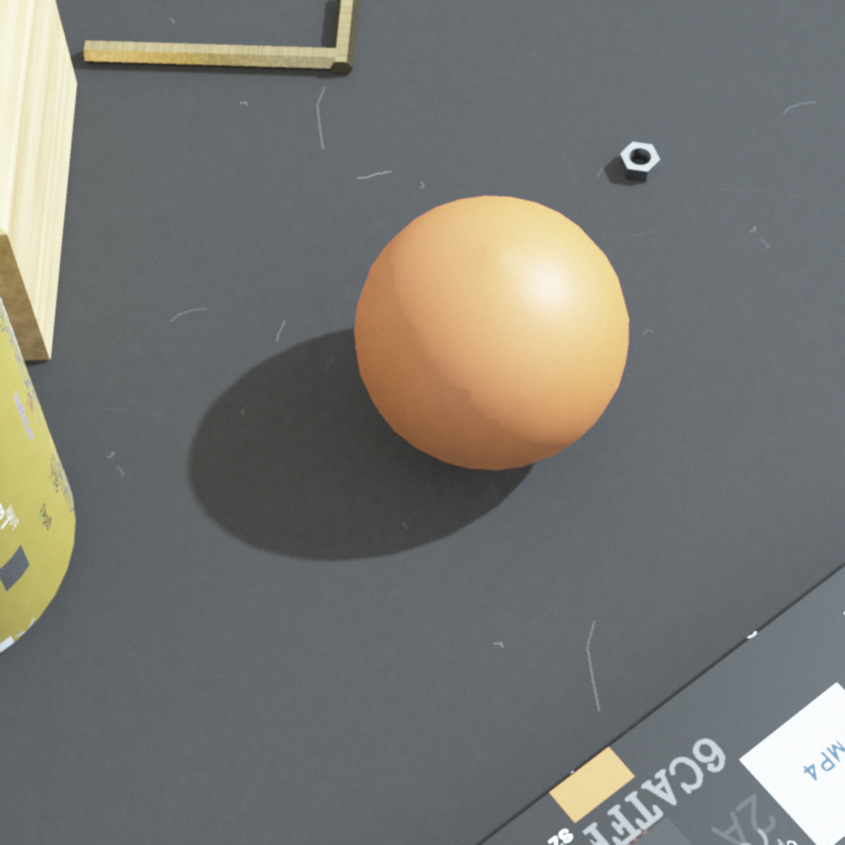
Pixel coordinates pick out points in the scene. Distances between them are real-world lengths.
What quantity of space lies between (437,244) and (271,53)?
135 millimetres

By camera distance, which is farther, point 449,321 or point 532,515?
point 532,515

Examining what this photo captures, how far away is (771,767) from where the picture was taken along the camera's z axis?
40.6 centimetres

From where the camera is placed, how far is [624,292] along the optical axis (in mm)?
502

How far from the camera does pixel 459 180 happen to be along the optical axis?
1.716 feet

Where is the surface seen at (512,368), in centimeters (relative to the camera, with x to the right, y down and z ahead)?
(2.0, -1.2, 42.4)

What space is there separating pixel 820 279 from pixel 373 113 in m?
0.136

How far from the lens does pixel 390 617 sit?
1.489ft

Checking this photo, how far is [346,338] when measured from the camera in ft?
1.628

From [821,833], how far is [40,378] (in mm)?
230

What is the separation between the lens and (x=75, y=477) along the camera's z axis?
0.476 metres

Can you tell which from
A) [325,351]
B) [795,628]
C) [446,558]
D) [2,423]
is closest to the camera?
[2,423]

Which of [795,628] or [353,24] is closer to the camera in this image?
[795,628]

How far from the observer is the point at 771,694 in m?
0.415

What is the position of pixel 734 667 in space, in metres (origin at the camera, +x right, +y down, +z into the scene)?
(0.070, 0.055, 0.418)

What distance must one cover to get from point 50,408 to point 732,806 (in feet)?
0.667

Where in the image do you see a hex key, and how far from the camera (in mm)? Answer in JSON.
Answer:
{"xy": [239, 54], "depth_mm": 541}

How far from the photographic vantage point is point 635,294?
502mm
